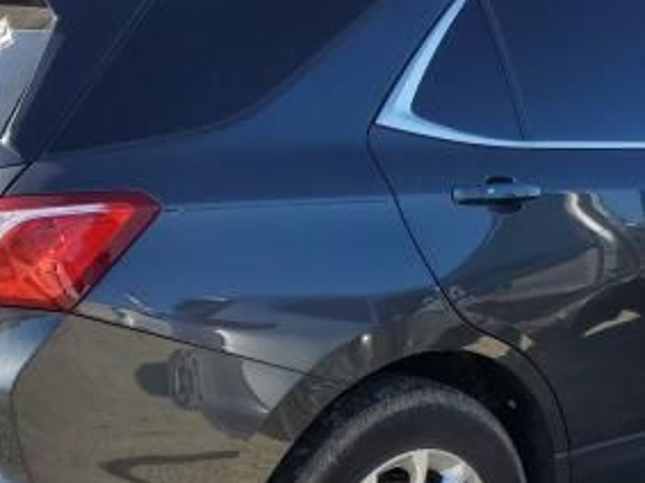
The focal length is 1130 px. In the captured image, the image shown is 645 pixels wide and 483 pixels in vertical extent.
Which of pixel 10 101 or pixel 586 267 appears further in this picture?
pixel 586 267

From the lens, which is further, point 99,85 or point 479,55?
point 479,55

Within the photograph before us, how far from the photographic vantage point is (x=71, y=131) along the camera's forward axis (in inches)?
88.8

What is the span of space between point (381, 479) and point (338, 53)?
0.99 m

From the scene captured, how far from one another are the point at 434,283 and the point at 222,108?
60cm

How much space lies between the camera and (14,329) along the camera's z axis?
2134mm

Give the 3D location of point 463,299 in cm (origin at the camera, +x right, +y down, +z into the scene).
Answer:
(32, 13, 257)

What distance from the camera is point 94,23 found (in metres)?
2.36

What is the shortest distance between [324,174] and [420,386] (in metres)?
0.54

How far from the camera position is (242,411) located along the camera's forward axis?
7.45 ft

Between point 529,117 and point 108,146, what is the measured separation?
112 centimetres

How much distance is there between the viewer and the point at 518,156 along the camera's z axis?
277 centimetres

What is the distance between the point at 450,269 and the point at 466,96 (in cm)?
47

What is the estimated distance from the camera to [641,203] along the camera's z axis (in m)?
2.95

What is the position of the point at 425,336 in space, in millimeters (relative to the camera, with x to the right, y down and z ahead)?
(229, 211, 2505)

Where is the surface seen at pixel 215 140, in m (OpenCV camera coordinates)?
(-0.22, -0.21, 2.37)

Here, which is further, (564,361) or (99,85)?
(564,361)

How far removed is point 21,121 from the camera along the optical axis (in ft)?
7.40

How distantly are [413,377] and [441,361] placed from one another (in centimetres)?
10

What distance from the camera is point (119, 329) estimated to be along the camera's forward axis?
2.16 meters

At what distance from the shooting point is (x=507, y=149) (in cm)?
276
